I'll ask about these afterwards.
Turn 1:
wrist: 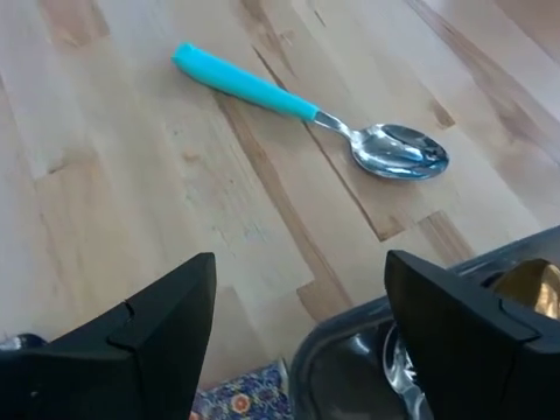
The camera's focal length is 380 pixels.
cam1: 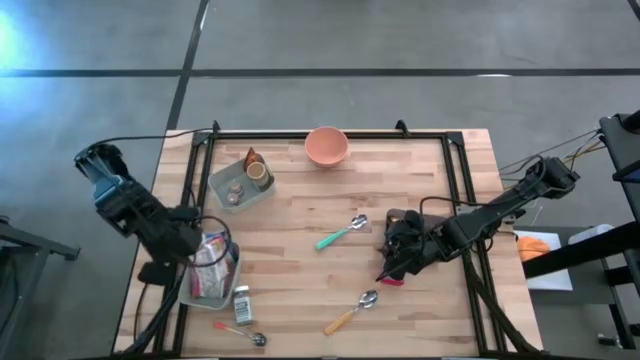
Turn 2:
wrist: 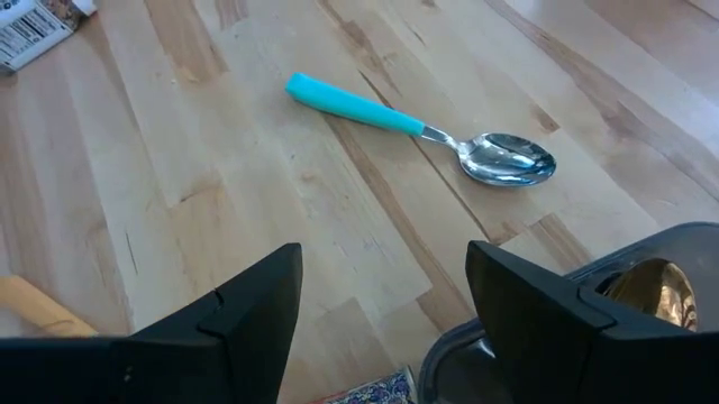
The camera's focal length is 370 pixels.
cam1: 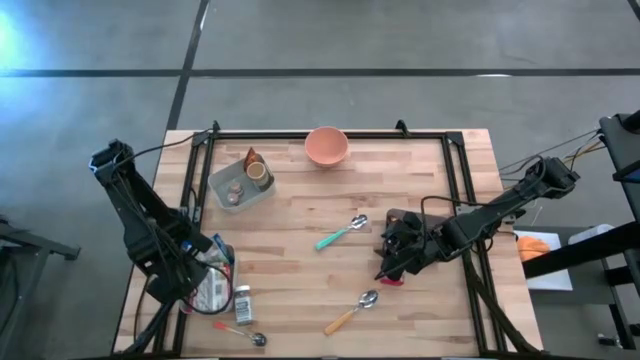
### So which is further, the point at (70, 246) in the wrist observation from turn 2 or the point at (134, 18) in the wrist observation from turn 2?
The point at (134, 18) in the wrist observation from turn 2.

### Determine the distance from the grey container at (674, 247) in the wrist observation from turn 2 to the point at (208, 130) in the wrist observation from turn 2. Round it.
Approx. 29 centimeters.

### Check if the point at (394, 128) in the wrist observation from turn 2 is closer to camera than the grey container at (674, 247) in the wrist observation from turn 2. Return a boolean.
False

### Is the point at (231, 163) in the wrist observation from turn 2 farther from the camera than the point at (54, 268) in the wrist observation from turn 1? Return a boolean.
True

